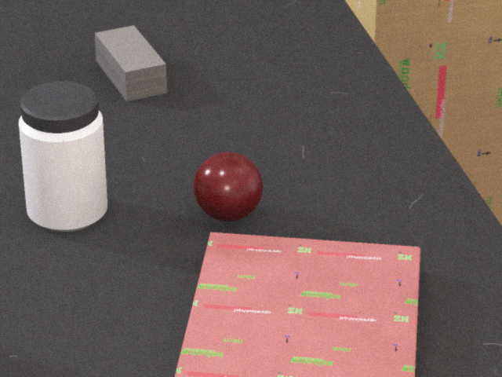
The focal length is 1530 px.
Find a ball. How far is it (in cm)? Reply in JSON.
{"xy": [228, 186], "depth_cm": 122.3}
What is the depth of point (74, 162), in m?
1.21
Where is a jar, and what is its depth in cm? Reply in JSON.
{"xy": [63, 155], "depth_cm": 120.0}
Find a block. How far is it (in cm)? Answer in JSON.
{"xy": [130, 63], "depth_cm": 142.4}
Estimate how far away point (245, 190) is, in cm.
122.7
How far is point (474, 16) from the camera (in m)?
2.22
